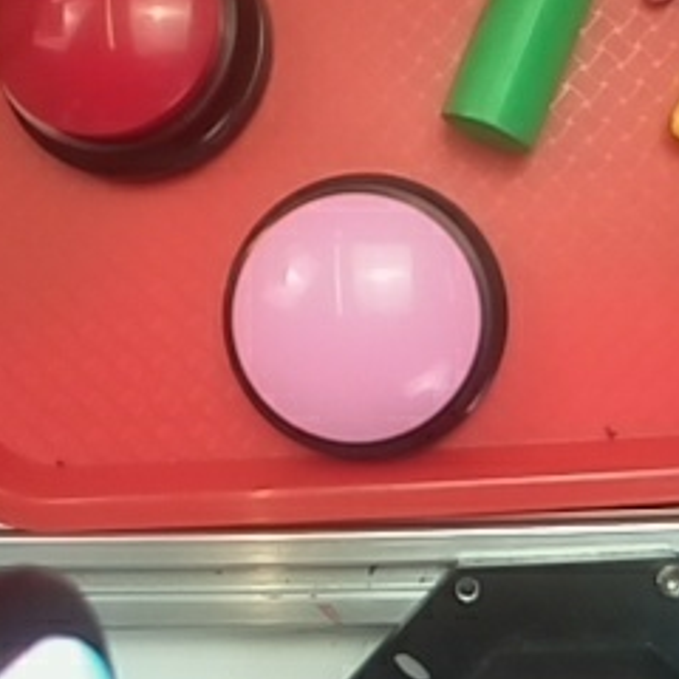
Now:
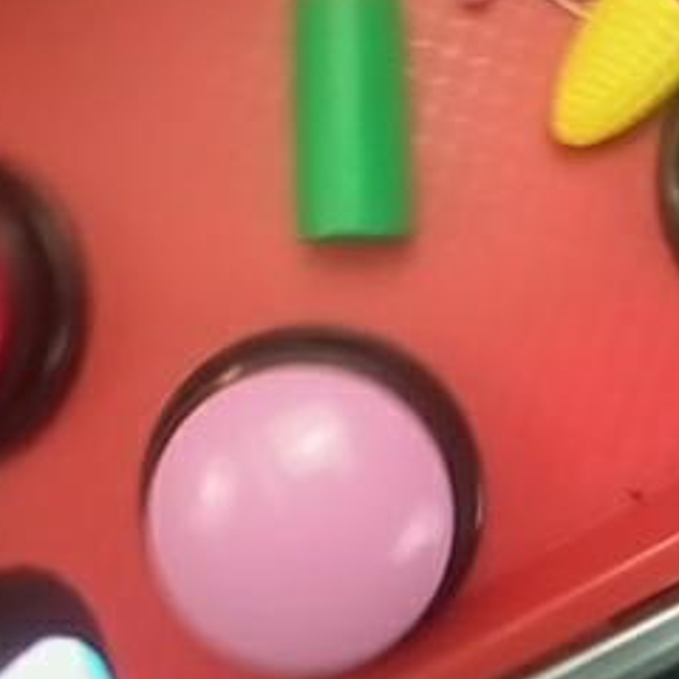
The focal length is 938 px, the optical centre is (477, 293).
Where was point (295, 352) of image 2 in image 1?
[402, 195]
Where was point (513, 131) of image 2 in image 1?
[639, 110]
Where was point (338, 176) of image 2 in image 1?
[493, 79]
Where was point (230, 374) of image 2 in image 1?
[348, 191]
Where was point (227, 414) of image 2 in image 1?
[328, 223]
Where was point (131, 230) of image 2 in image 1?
[314, 59]
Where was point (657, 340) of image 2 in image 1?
out of view
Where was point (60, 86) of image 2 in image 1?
out of view
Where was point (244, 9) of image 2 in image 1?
out of view
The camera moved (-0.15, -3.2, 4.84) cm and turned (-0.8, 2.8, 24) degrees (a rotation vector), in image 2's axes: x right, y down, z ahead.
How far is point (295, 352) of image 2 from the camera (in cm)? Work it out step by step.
Same point in image 1: (402, 195)
Lens distortion: small
Without the rotation = (402, 195) rotated by (0.8, -2.8, -24) degrees = (320, 230)
Disparity in y = 230 - 352 = -122 px
Pixels from centre = 230 - 293 = -63 px
Depth = (focal length × move down - pixels from centre × move ahead) / disparity = (938 × (-3.2) - (-63) × 4.84) / (-122) = (-3001.6 - (-304.92)) / (-122) = -2696.68 / (-122) = 22.1 cm
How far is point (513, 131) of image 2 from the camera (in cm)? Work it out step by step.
Same point in image 1: (639, 110)
Lens distortion: small
Without the rotation = (639, 110) rotated by (0.8, -2.8, -24) degrees = (503, 57)
Disparity in y = 57 - 131 = -74 px
Pixels from centre = 57 - 293 = -236 px
Depth = (focal length × move down - pixels from centre × move ahead) / disparity = (938 × (-3.2) - (-236) × 4.84) / (-74) = (-3001.6 - (-1142.24)) / (-74) = -1859.36 / (-74) = 25.1 cm
